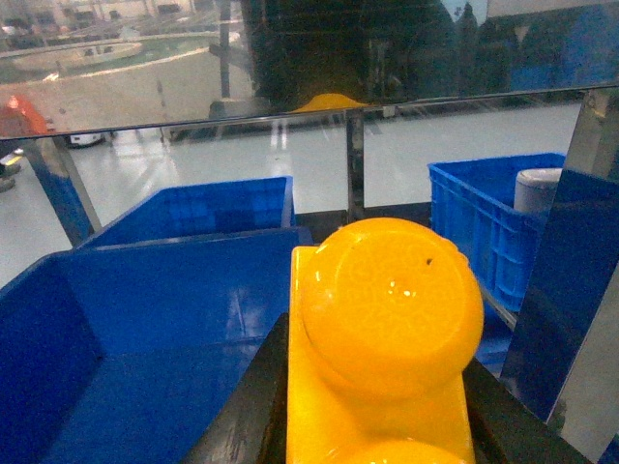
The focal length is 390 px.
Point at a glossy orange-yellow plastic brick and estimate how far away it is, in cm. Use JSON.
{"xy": [388, 314], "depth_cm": 6.1}
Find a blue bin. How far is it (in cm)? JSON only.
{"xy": [256, 203], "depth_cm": 97.6}
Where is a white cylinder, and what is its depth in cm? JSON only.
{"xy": [536, 184], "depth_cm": 77.5}
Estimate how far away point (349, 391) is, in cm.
6.6
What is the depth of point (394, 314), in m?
0.061
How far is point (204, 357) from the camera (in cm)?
54.9
